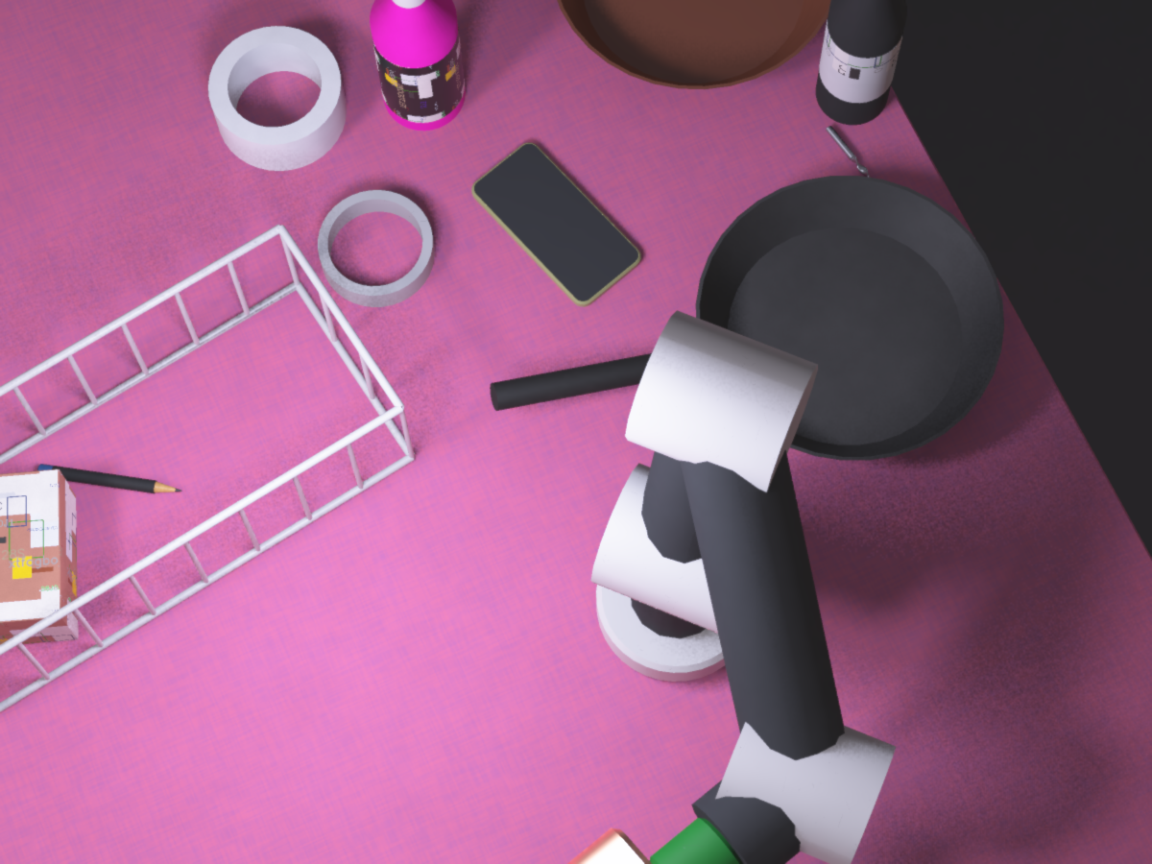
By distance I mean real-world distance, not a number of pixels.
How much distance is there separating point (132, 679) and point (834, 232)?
0.656 m

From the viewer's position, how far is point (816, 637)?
1661 mm

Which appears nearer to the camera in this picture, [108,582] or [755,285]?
[108,582]

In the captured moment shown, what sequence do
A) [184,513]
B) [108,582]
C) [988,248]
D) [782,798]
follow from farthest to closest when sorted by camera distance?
[988,248] > [184,513] > [108,582] > [782,798]

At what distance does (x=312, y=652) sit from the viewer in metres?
1.898

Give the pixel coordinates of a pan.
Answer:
(843, 311)

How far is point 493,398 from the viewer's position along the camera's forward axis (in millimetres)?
1897

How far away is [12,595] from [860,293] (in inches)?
27.53

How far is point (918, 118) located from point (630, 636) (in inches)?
47.89

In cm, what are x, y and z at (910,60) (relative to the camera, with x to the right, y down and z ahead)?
(39.3, -43.6, 292.8)

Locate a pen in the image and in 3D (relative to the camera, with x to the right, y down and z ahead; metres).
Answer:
(110,480), at (-0.361, 0.038, 1.935)

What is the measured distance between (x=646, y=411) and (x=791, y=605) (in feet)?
0.537

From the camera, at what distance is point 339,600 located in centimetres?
191.1

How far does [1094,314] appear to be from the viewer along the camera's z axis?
2.818m

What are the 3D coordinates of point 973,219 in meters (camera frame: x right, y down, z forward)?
(0.457, -0.244, 2.859)

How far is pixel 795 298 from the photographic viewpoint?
1.987 m

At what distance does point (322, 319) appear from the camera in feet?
6.501

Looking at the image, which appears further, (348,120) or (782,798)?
(348,120)

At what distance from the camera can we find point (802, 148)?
203.6 cm
